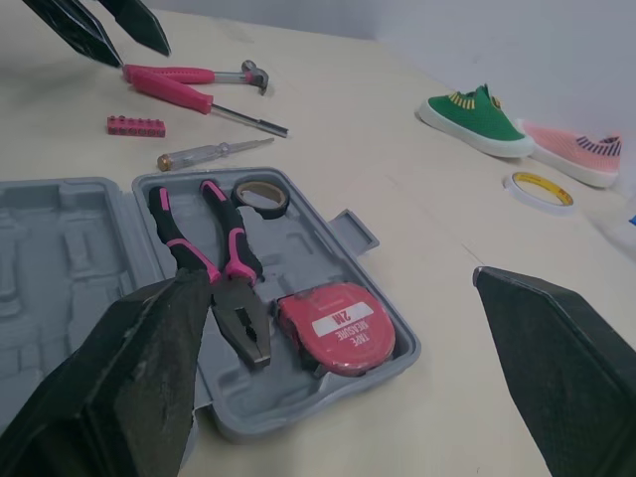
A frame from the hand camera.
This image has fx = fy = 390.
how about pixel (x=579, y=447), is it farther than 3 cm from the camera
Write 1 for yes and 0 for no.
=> 1
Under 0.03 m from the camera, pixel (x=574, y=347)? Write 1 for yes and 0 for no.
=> 0
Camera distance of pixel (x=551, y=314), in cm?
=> 6.9 cm
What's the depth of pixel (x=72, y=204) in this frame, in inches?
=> 9.7 in
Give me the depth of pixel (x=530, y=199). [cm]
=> 47.1 cm
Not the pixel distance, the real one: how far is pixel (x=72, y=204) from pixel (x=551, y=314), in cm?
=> 26.7 cm
